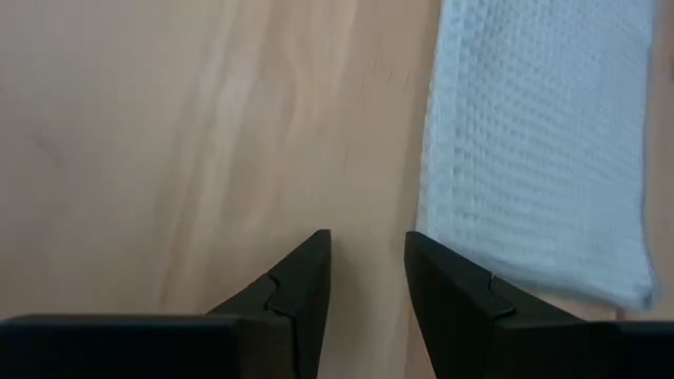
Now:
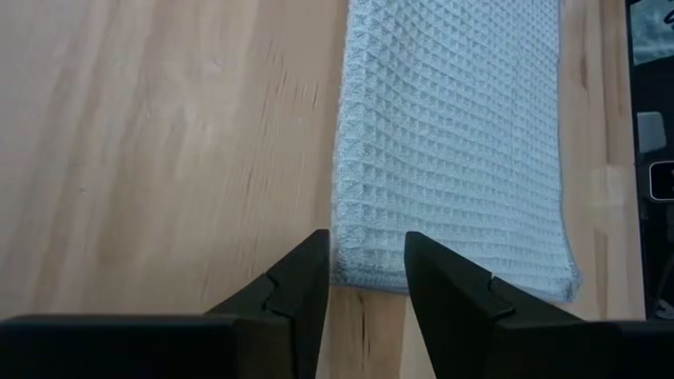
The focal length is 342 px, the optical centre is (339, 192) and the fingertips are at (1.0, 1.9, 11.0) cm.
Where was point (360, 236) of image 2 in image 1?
[449, 217]
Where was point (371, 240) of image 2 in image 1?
[459, 223]
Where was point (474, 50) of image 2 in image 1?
[561, 39]
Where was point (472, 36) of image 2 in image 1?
[559, 26]
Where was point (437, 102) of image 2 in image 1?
[522, 91]
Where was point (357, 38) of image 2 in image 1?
[452, 23]
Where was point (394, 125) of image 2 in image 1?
[481, 112]
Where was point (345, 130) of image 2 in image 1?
[438, 112]
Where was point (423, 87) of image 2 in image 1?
[509, 76]
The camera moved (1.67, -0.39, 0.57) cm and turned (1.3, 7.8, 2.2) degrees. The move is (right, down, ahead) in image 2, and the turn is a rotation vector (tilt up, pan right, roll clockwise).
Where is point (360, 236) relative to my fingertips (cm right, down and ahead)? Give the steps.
Same point in image 1: (449, 217)
Lens distortion: small
Corrected for the turn = (449, 217) rotated by (-1.3, -7.8, -2.2) degrees = (401, 221)
Shift in x = 401 - 360 = 41 px
Pixels from centre = 401 - 339 = 62 px
Depth = (focal length * move right - pixels from centre * move ahead) / shift = (342 * 1.67 - 62 * 0.57) / 41 = (571.14 - 35.34) / 41 = 535.8 / 41 = 13.1 cm
Right of the camera = (x - centre x) * depth / focal length = (360 - 339) * 13.1 / 342 = 0.8 cm
Down from the camera = (y - centre y) * depth / focal length = (236 - 192) * 13.1 / 342 = 1.7 cm
From the fingertips = (right, down, depth) - fingertips = (0.8, 1.7, 13.1) - (1.0, 1.9, 11.0) = (-0.2, -0.2, 2.1) cm
Between the fingers? no
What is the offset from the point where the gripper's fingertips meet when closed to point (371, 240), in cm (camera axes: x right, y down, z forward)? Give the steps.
Same point in image 1: (459, 223)
Lens distortion: small
Corrected for the turn = (459, 223) rotated by (-1.3, -7.8, -2.2) degrees = (410, 226)
Shift in x = 410 - 371 = 39 px
Pixels from centre = 410 - 339 = 71 px
Depth = (focal length * move right - pixels from centre * move ahead) / shift = (342 * 1.67 - 71 * 0.57) / 39 = (571.14 - 40.47) / 39 = 530.67 / 39 = 13.6 cm
Right of the camera = (x - centre x) * depth / focal length = (371 - 339) * 13.6 / 342 = 1.3 cm
Down from the camera = (y - centre y) * depth / focal length = (240 - 192) * 13.6 / 342 = 1.9 cm
From the fingertips = (right, down, depth) - fingertips = (1.3, 1.9, 13.6) - (1.0, 1.9, 11.0) = (0.3, 0.0, 2.6) cm
Between the fingers? no
